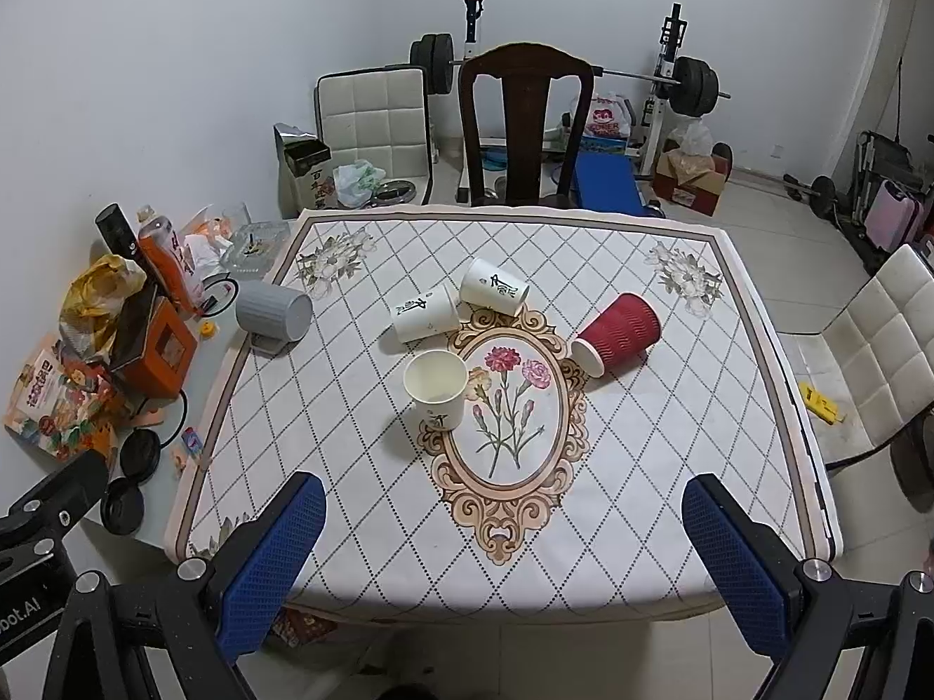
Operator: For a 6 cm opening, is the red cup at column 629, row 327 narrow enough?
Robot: no
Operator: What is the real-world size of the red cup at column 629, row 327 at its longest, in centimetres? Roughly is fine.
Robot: 13
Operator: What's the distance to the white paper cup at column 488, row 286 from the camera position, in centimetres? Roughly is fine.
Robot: 62
